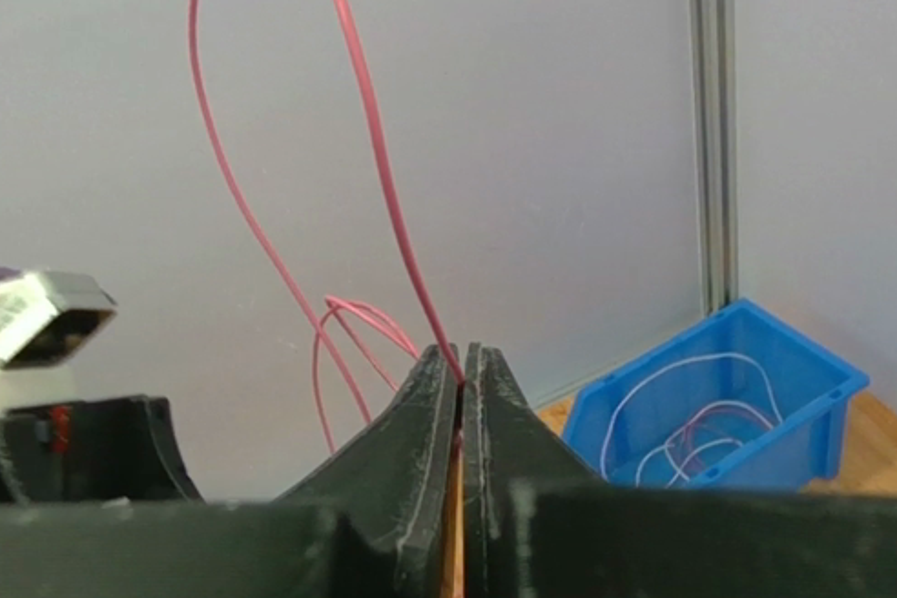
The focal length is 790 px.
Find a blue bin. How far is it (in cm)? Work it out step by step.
Pixel: (768, 438)
Edges: (581, 391), (851, 397)
Apparent size = √((851 − 581)² + (397 − 391)²) = 270 px
Physical size ≈ 23.1 cm
Depth = focal length × physical size ÷ apparent size = 790 × 23.1 ÷ 270 = 67.6 cm
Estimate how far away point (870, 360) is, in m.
0.782
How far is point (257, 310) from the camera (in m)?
0.759
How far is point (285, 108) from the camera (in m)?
0.677
